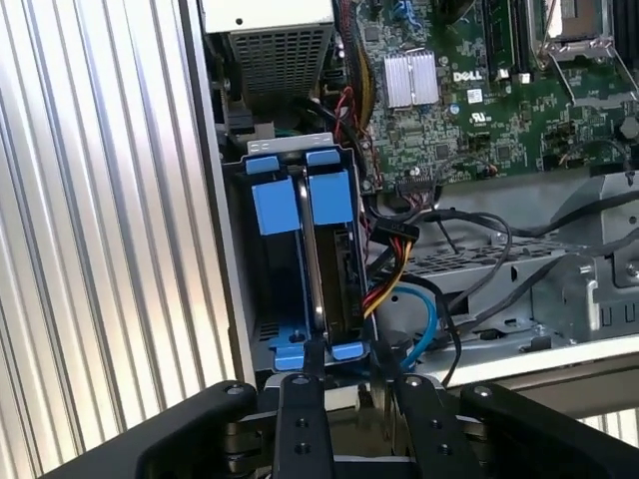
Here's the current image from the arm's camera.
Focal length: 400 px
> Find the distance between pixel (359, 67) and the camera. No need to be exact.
27 cm
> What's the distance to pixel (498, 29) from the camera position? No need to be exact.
33 cm
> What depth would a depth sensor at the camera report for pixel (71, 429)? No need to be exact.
36 cm
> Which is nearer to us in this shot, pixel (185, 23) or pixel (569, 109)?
pixel (185, 23)
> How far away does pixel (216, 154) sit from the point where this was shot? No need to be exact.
19 cm
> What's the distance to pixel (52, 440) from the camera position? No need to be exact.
36 cm
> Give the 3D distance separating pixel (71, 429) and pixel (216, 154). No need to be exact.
33 cm
